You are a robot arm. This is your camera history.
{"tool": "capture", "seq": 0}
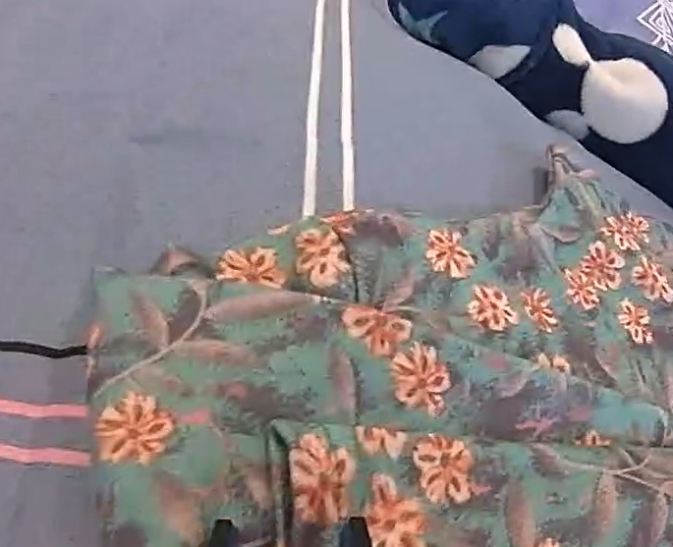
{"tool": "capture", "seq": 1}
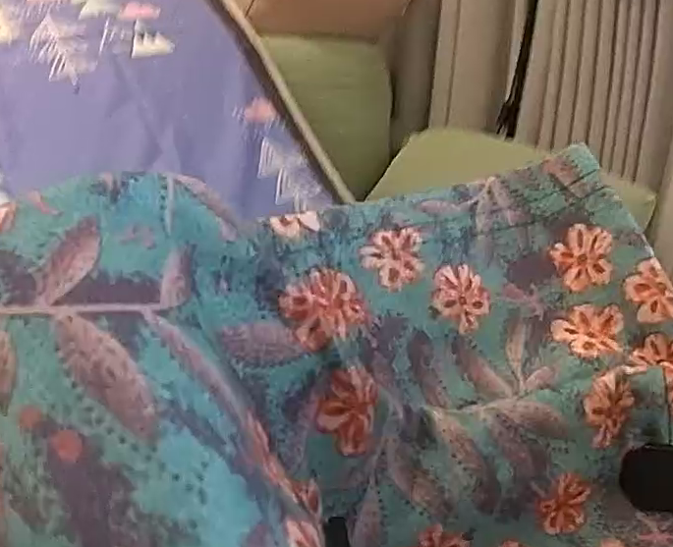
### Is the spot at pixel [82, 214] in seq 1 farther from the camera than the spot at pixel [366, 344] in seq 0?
no

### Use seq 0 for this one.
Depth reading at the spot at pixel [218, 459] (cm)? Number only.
12.9

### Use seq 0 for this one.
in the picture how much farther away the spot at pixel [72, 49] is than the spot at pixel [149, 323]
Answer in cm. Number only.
11.0

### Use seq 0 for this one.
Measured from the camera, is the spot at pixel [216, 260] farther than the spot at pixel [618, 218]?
no

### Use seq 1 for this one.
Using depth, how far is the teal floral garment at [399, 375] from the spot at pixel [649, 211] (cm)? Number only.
97.6

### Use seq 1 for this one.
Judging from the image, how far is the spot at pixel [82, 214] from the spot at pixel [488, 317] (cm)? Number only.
11.5

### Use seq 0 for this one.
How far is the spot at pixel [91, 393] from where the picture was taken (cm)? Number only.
13.5

